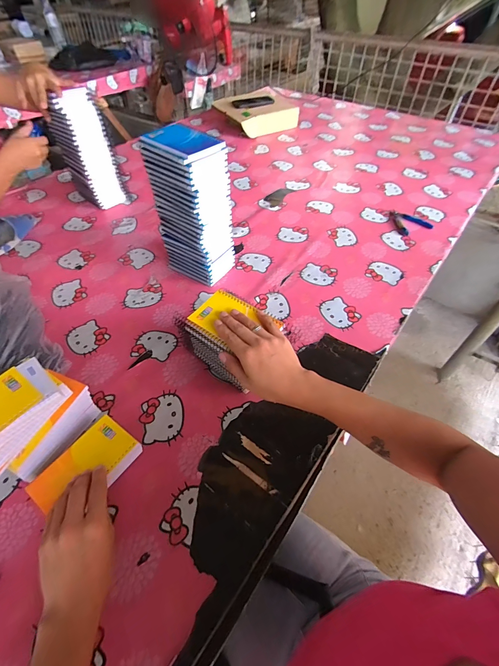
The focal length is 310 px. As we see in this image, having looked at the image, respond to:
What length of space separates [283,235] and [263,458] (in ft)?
1.951

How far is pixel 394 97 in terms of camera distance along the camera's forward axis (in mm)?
1504

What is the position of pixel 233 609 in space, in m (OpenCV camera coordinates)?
(-0.019, 0.336, 0.379)

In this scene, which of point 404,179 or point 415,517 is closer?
point 404,179

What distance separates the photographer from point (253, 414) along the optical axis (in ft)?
1.740

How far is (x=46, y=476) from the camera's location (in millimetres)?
428

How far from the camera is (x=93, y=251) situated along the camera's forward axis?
2.697 feet

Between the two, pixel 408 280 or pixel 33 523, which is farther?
pixel 408 280

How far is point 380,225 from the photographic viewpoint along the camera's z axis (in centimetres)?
88.6

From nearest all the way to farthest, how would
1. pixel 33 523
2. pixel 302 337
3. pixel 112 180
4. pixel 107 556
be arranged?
pixel 107 556 → pixel 33 523 → pixel 302 337 → pixel 112 180

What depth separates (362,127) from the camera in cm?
138.3

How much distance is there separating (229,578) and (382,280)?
0.652 metres

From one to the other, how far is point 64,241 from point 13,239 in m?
0.130

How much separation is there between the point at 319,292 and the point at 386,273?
7.12 inches

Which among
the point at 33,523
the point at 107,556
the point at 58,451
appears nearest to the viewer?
the point at 107,556

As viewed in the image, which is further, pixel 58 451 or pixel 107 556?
pixel 58 451

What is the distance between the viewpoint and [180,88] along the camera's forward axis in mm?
2193

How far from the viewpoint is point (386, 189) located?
1.015m

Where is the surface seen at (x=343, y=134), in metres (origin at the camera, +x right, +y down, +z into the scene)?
(0.400, -0.843, 1.323)

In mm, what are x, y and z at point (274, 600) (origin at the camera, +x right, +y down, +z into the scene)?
(42, 447, 522)

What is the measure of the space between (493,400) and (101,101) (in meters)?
2.943

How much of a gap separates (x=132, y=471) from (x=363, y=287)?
0.595 metres

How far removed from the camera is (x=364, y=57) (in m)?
1.475
